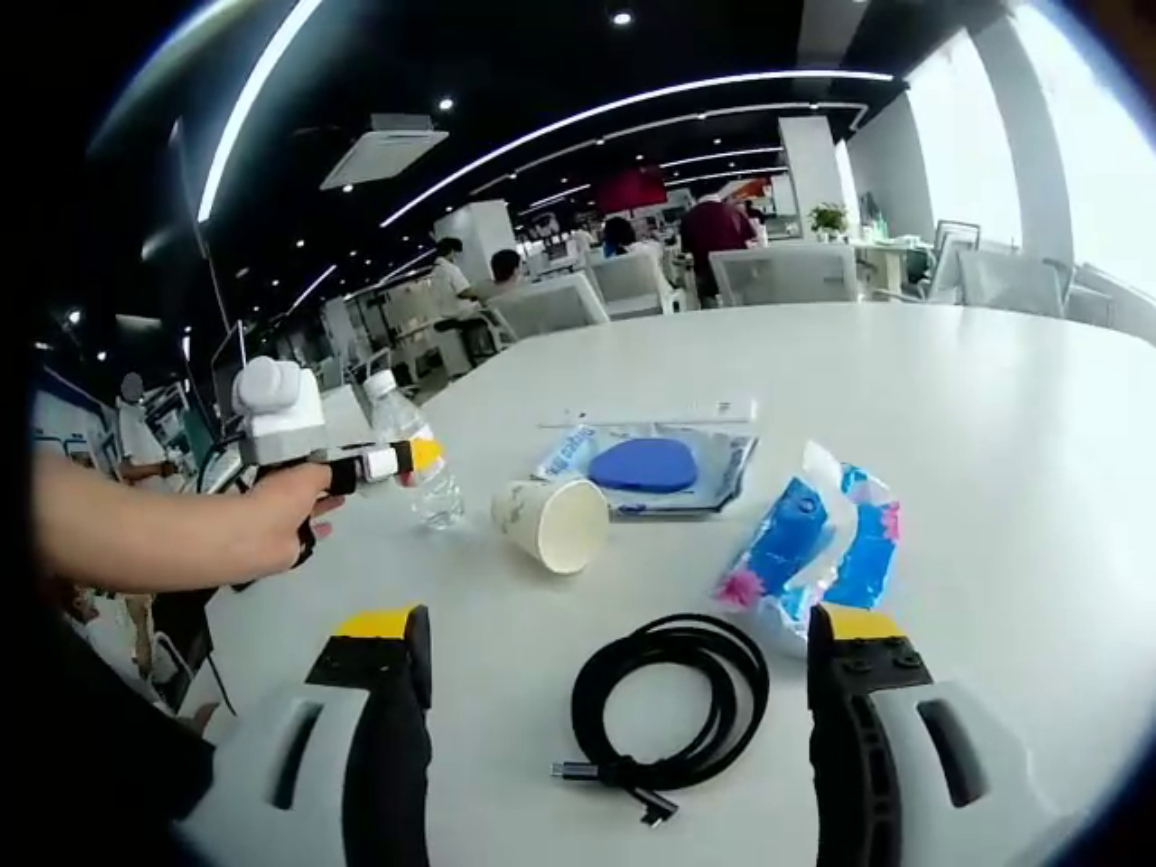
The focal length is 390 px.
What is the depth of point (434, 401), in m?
0.855
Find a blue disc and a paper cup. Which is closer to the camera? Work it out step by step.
Blue disc: at (647, 466), depth ≈ 37.1 cm
Paper cup: at (553, 524), depth ≈ 27.6 cm
Depths: 27.6 < 37.1
Answer: paper cup
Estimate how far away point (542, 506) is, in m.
0.273
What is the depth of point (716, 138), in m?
4.271
